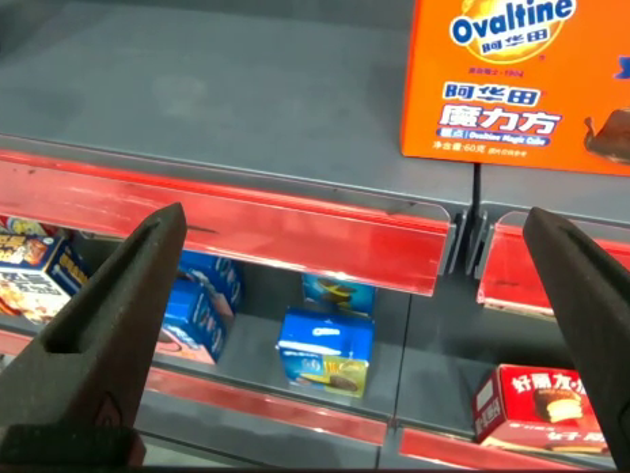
How far back from the lens is the surface at [619, 396], in centimetres?

8.3 centimetres

Tell me: the surface at [594, 302] or the surface at [183, 298], which is nearer the camera?

the surface at [594, 302]

Is the gap between the camera and the surface at [268, 416] smaller than 100 centimetres?

yep

Could you estimate how far the surface at [230, 347] is from the camera, in centimetres?

60.8 centimetres

Tell me the distance between the camera and the surface at [379, 209]. Measure in centimetres.

21.1 centimetres

Tell me the distance from the viewpoint to the surface at [154, 49]. Measure in centimetres.

29.4 centimetres

Between the surface at [379, 209] and the surface at [268, 416], how far is it, in centimetres?

48.6 centimetres

